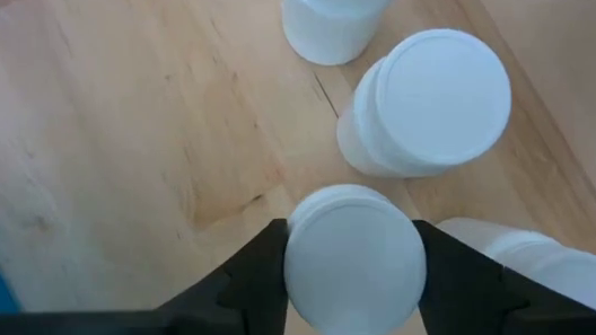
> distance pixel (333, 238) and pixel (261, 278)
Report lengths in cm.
2.9 centimetres.
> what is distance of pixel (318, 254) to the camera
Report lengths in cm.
9.4 centimetres.
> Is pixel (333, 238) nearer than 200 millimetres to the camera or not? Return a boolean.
True
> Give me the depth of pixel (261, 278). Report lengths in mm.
71 millimetres.
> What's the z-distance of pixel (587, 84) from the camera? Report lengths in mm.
172 millimetres.
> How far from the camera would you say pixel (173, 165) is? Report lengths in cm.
16.5 centimetres.
